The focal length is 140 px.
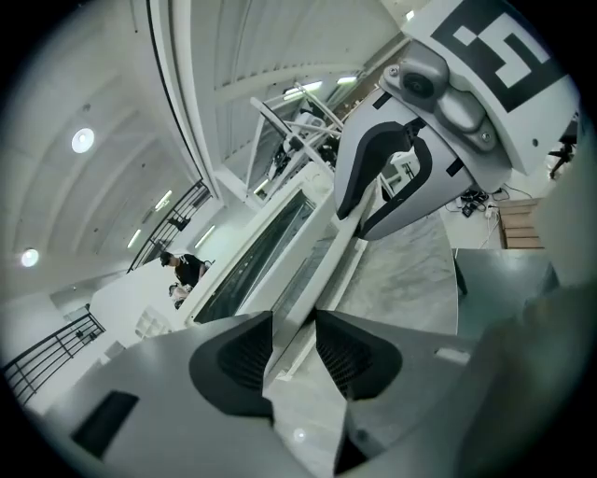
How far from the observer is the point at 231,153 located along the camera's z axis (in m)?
2.88

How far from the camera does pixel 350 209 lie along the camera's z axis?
0.13 meters

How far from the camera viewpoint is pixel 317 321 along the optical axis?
94 millimetres

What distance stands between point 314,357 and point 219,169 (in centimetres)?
327.9

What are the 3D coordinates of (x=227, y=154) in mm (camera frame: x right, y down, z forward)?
(-1611, -1977, 2749)

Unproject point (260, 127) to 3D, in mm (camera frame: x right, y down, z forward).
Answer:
(-313, -970, 997)

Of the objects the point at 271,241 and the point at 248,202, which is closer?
the point at 271,241

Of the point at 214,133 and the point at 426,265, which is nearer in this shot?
the point at 426,265

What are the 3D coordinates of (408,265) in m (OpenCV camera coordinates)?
(0.222, 0.051, 0.237)

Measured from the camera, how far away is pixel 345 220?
12.8 cm

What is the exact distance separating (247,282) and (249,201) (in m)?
2.86

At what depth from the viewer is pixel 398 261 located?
0.856 ft

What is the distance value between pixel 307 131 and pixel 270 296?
128.3cm

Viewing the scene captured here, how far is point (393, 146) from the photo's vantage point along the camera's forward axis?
0.10 m

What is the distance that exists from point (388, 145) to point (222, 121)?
109.61 inches

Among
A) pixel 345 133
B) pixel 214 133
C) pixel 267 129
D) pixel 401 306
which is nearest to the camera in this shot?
pixel 345 133

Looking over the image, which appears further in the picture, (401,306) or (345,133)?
(401,306)

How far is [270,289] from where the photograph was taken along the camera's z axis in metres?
0.12

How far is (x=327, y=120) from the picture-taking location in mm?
1136

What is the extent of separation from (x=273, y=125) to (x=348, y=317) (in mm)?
1258

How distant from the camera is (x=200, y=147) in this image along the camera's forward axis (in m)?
1.82

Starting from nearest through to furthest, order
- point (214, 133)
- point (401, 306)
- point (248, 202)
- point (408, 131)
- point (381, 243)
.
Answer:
point (408, 131)
point (401, 306)
point (381, 243)
point (214, 133)
point (248, 202)

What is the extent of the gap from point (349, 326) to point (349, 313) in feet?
0.84
